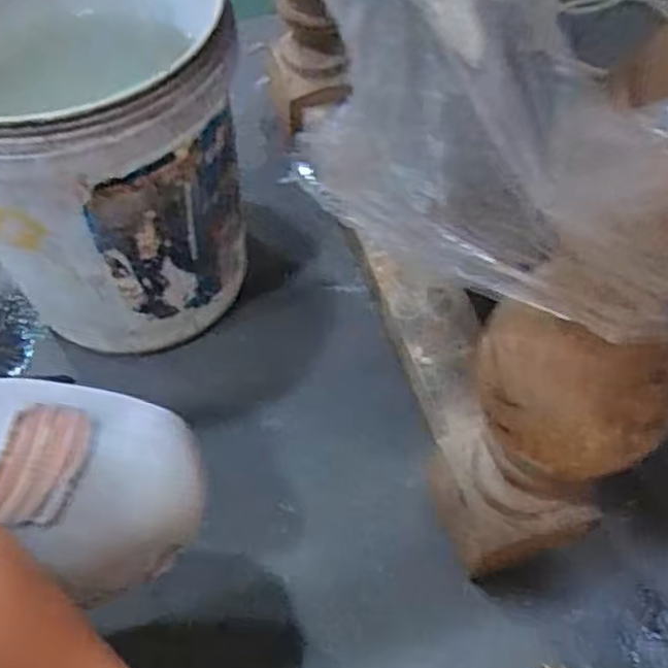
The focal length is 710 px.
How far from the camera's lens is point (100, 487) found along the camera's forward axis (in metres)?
0.446

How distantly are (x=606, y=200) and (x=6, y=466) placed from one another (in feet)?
1.194

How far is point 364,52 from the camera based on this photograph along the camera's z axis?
1.168ft

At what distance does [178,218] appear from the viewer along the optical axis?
68.8 centimetres

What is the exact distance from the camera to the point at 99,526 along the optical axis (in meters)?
0.443

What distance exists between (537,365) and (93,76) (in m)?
0.600

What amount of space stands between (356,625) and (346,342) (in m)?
0.338

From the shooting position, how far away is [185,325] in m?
0.818

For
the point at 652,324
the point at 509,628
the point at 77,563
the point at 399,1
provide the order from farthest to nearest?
the point at 509,628
the point at 77,563
the point at 652,324
the point at 399,1

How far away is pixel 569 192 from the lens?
0.301 m

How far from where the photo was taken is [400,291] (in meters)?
0.793

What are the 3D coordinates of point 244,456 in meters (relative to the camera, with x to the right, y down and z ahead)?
(-0.096, 0.134, 0.762)

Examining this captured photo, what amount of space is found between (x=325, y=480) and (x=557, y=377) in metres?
0.381

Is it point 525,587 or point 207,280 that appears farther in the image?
point 207,280

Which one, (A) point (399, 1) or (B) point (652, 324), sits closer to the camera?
(A) point (399, 1)

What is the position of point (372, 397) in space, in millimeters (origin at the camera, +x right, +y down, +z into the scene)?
(46, 75, 818)

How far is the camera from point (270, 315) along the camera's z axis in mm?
901

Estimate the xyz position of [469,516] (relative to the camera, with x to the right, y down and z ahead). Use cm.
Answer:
(12.6, 17.0, 63.7)

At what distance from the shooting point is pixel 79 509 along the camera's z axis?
1.438ft

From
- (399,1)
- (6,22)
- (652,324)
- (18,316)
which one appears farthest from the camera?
(18,316)

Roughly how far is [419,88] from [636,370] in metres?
0.194

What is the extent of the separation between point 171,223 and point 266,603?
1.225 ft

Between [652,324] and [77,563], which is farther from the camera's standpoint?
[77,563]
